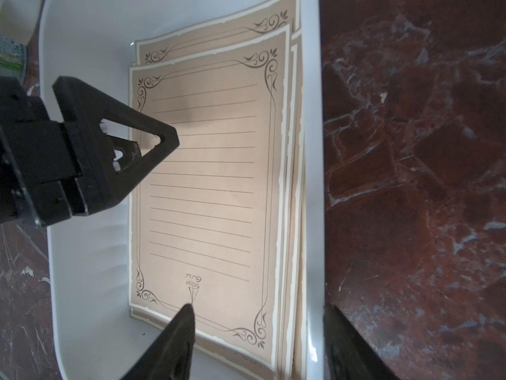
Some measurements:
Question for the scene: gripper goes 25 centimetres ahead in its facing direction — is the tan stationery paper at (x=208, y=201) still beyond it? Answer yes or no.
no

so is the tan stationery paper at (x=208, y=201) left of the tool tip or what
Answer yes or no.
yes

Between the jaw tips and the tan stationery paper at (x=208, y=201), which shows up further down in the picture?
the jaw tips

